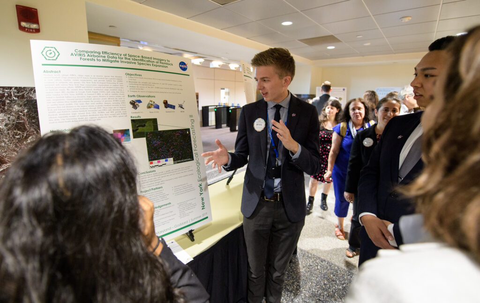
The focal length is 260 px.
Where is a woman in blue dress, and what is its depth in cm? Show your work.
Position in the image: (342, 155)
Edge pixels: (337, 237), (354, 98)
Size in pixels = sqrt((354 - 337)^2 + (237 - 98)^2) = 140 px
True size: about 136.1 cm
Distance from the camera = focal length * true size / size in pixels = 260 * 136.1 / 140 = 252.8 cm
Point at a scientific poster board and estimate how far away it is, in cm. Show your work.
Position in the image: (131, 118)
Edge pixels: (41, 40), (211, 219)
Size in pixels = sqrt((211 - 41)^2 + (219 - 40)^2) = 247 px
True size: about 122.6 cm
Distance from the camera = focal length * true size / size in pixels = 260 * 122.6 / 247 = 129.1 cm
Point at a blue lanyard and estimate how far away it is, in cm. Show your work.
Position in the image: (272, 137)
Edge pixels: (276, 158), (279, 109)
Size in pixels = sqrt((279 - 276)^2 + (158 - 109)^2) = 49 px
True size: about 27.6 cm
Distance from the camera = focal length * true size / size in pixels = 260 * 27.6 / 49 = 146.4 cm
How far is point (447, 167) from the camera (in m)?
0.538
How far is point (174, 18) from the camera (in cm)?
361.5
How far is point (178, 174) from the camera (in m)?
1.397
